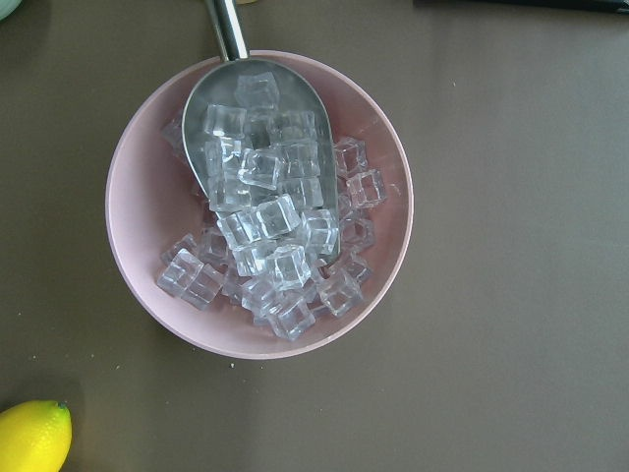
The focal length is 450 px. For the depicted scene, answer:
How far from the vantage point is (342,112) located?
32.6 cm

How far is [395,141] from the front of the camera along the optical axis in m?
0.292

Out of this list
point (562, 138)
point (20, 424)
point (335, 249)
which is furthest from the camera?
point (562, 138)

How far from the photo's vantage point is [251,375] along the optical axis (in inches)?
15.25

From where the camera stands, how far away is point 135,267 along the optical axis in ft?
1.003

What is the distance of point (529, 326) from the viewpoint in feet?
1.258

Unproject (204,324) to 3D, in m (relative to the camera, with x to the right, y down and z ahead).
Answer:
(-0.078, 0.063, 0.318)

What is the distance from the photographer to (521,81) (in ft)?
1.275

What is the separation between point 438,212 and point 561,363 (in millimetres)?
163

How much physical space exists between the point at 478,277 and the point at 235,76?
0.829 feet

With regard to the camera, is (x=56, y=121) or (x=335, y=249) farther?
(x=56, y=121)

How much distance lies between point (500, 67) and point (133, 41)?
319 mm

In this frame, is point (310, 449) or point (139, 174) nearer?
point (139, 174)

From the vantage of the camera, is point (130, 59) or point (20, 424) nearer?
point (20, 424)

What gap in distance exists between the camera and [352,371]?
15.18 inches

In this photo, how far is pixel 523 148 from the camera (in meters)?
0.387

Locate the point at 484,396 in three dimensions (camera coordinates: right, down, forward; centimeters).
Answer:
(14.2, 13.7, 38.3)

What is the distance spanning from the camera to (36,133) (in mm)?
396

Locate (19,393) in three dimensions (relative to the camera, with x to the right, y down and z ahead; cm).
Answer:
(-25.6, 13.7, 39.0)

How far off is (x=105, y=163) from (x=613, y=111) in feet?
1.440

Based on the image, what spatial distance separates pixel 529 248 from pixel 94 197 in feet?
1.231

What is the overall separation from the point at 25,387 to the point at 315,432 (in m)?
0.253

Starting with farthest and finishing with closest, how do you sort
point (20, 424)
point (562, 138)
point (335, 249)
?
point (562, 138) > point (20, 424) > point (335, 249)
